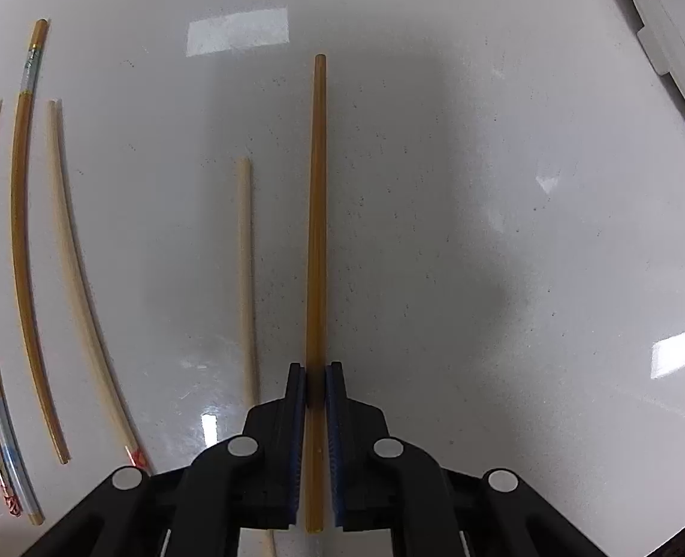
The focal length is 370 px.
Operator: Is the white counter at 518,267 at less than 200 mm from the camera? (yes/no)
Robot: yes
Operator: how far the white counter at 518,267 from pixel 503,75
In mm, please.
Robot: ~86 mm
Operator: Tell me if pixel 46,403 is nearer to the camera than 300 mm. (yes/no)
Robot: yes
